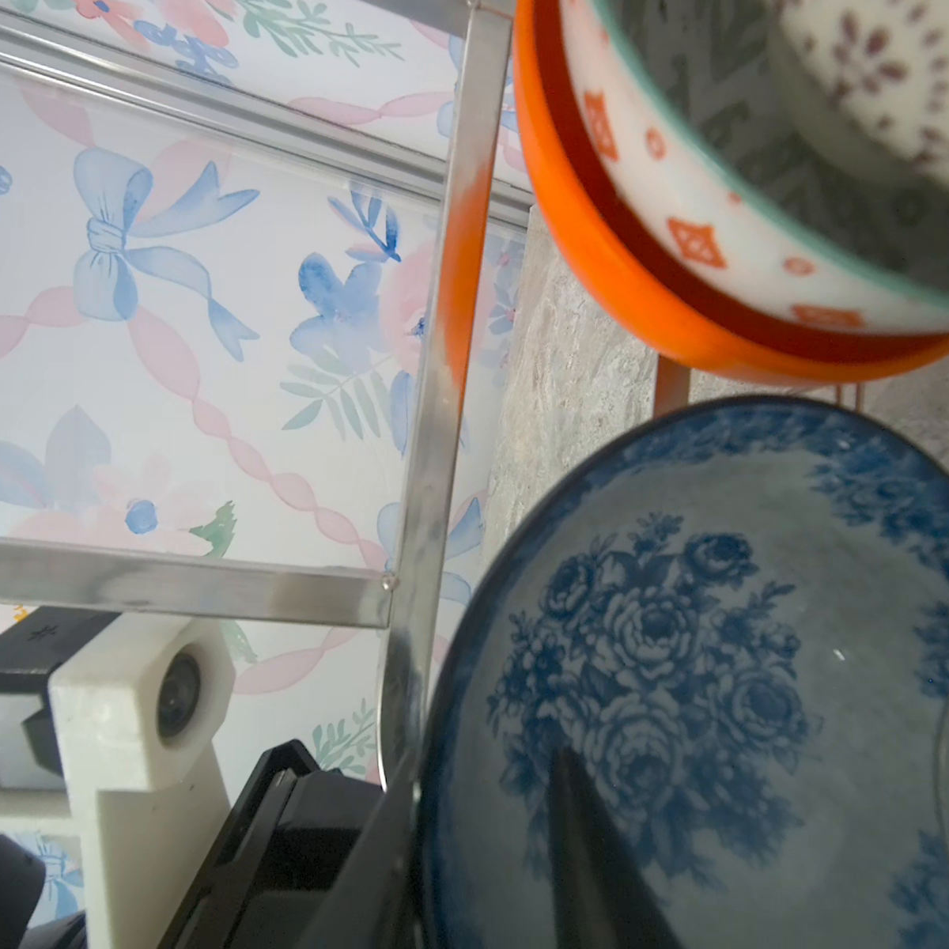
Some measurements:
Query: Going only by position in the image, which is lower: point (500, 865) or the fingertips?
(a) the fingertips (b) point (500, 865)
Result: (b)
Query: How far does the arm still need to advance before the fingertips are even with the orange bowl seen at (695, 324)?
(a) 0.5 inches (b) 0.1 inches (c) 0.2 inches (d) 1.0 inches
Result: (d)
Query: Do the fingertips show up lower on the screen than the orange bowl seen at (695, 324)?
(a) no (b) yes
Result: (b)
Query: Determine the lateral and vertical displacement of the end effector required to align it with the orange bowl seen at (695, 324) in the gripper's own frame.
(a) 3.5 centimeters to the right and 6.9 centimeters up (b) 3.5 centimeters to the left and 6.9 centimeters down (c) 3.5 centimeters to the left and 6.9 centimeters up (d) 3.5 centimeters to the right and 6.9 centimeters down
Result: (a)
